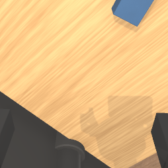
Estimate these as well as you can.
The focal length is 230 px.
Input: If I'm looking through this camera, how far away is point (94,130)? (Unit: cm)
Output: It's about 55.1 centimeters away.
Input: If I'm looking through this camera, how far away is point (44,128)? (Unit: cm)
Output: It's about 57.2 centimeters away.
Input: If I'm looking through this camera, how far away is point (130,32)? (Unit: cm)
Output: It's about 41.2 centimeters away.
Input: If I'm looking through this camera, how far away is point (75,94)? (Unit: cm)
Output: It's about 49.1 centimeters away.
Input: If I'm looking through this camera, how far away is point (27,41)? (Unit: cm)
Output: It's about 42.4 centimeters away.
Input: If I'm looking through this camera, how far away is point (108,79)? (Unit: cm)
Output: It's about 46.9 centimeters away.
